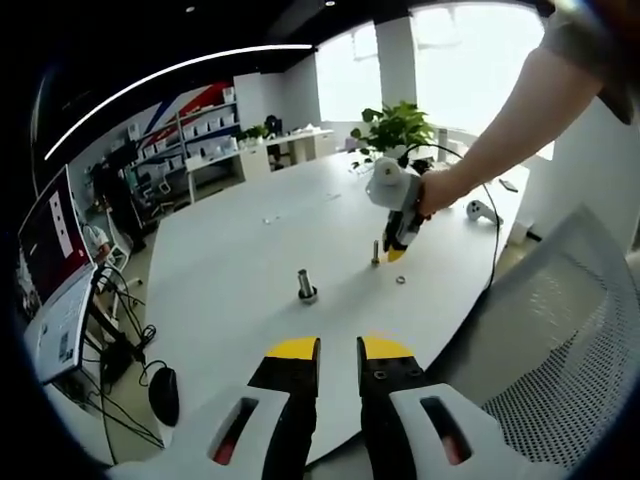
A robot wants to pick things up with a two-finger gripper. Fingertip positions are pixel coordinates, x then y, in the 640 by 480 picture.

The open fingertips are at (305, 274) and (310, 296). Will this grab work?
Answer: Yes

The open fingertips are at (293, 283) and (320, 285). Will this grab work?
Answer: Yes

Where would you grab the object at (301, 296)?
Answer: [[290, 288], [321, 282]]

